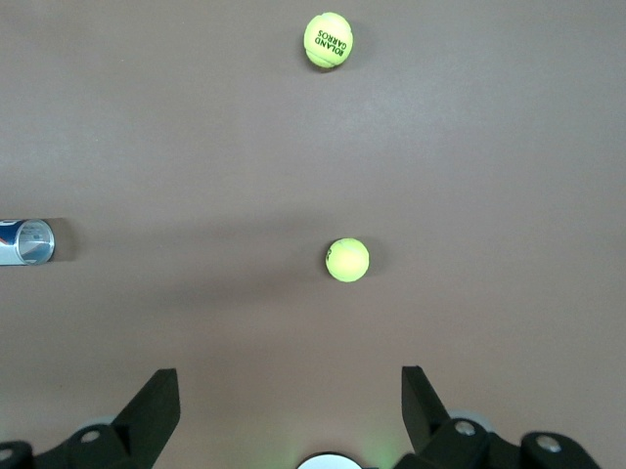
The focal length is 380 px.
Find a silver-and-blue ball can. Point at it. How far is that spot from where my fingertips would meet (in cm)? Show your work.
Where the fingertips would meet: pixel (290, 373), depth ≈ 16.4 cm
Silver-and-blue ball can: pixel (26, 242), depth ≈ 57.4 cm
Ahead = object depth - fingertip depth = 57.4 - 16.4 = 41.0 cm
Right of the fingertips ≈ -43.1 cm
Down from the fingertips ≈ -4.9 cm
Distance = √(ahead² + right² + down²) = √(41.0² + (-43.1)² + (-4.9)²) = 59.7 cm
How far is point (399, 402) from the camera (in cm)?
67.8
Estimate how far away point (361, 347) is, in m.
0.658
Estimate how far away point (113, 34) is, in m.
0.567
